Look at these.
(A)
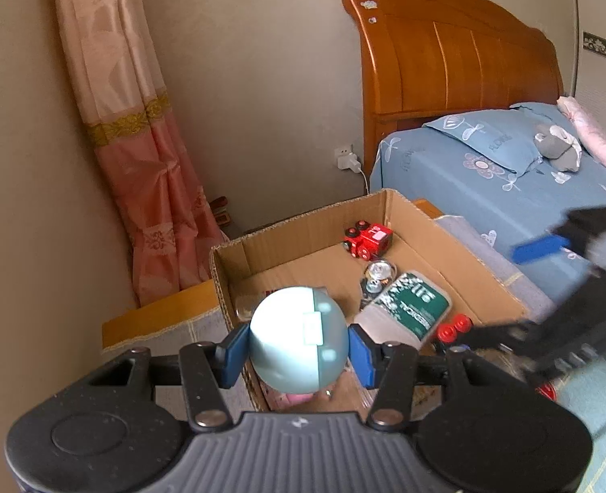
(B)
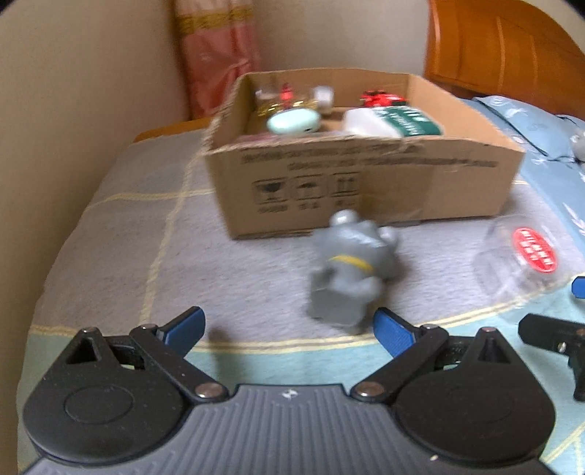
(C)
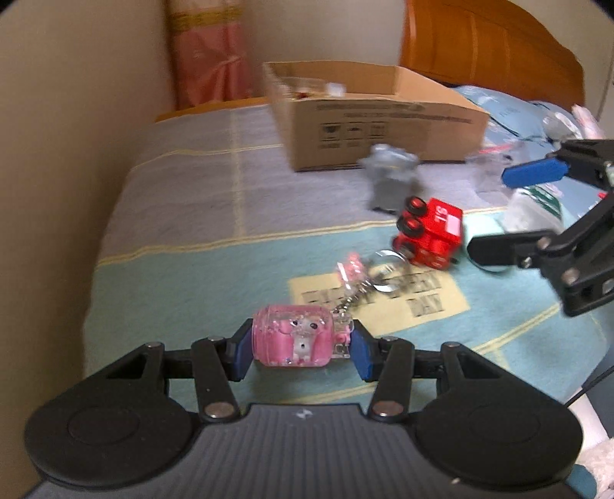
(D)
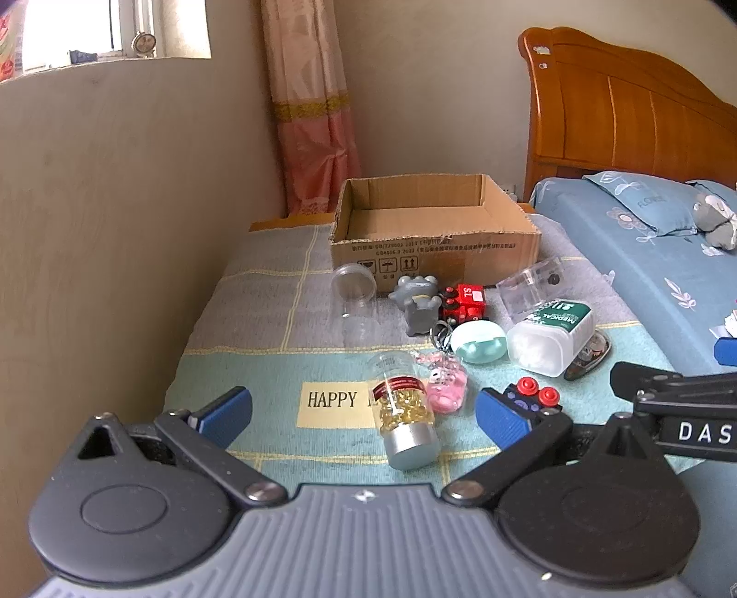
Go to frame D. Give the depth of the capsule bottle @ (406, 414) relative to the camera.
About 24.5 centimetres
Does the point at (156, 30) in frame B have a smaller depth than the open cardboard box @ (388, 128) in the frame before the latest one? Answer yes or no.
No
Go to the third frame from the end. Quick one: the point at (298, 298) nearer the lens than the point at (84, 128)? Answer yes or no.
Yes
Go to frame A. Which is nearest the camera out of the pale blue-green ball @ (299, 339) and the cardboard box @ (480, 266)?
The pale blue-green ball
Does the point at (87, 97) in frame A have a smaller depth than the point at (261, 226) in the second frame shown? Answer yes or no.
No
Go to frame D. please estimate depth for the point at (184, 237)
About 48.0 centimetres
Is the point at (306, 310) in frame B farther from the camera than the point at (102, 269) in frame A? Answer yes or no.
No
